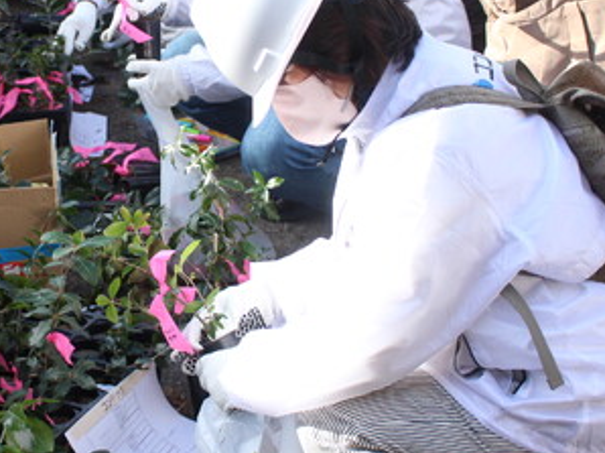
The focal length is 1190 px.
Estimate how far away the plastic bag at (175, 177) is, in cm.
278.9
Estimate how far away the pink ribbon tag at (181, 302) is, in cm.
226.2
